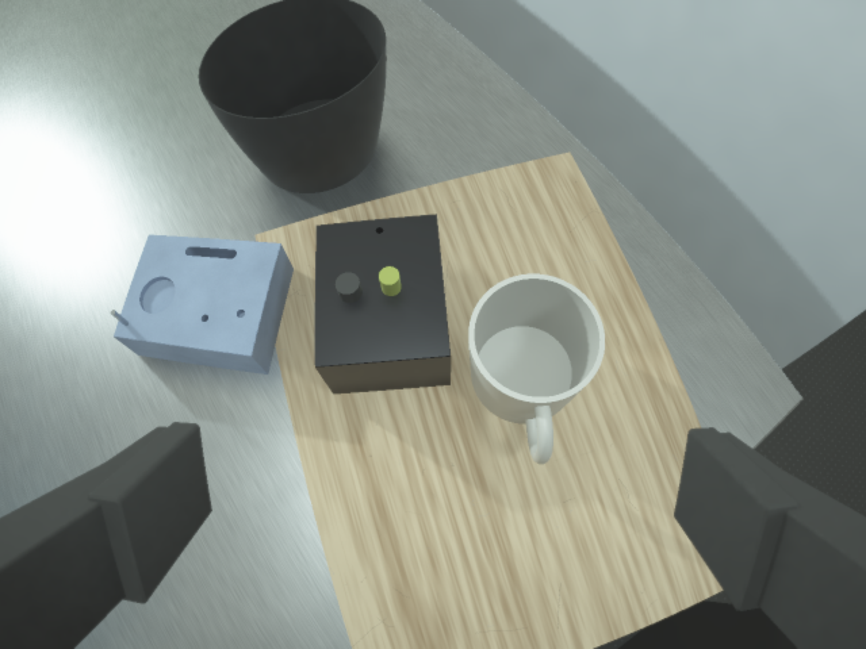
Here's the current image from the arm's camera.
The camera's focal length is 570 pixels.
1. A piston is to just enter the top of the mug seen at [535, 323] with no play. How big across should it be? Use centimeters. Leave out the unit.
7.9
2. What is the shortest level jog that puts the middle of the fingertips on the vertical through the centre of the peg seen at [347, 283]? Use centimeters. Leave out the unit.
16.3
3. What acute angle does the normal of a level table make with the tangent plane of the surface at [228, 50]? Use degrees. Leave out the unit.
5
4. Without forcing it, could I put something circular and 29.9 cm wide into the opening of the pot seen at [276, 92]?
No
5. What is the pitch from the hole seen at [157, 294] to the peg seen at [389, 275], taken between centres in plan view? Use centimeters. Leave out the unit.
18.4
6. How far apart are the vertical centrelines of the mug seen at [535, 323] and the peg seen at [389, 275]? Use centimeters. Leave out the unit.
10.0
